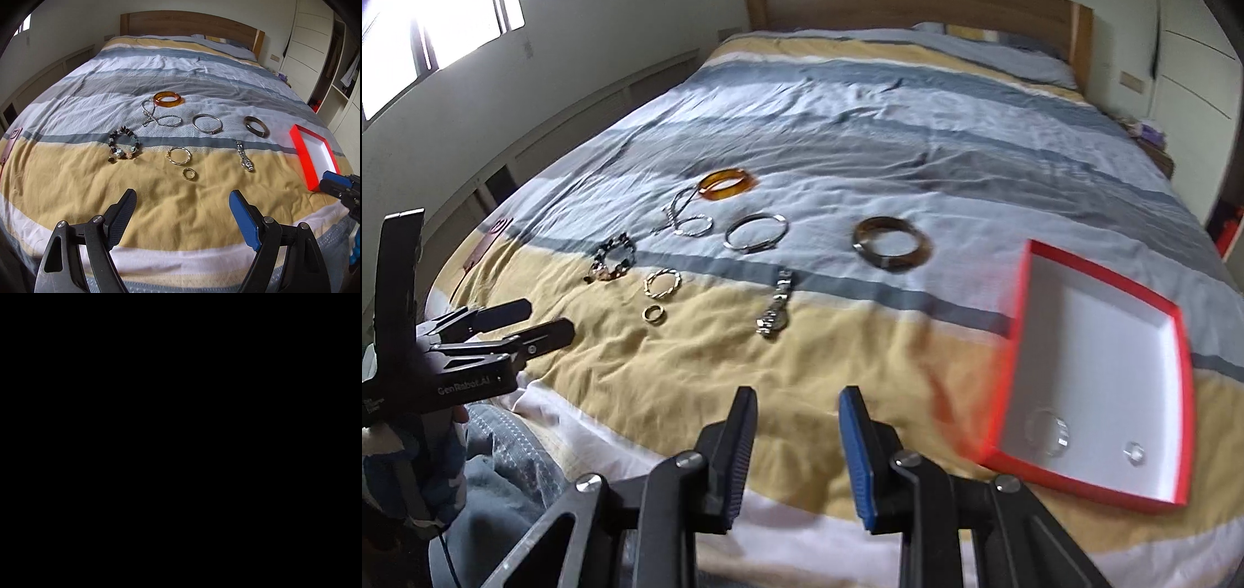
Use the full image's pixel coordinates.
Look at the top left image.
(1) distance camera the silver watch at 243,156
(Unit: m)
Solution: 0.253
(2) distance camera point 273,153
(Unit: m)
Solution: 0.269
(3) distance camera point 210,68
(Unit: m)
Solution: 0.631
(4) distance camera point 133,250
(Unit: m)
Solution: 0.137
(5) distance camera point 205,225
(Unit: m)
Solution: 0.161
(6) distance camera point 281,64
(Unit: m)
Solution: 1.414
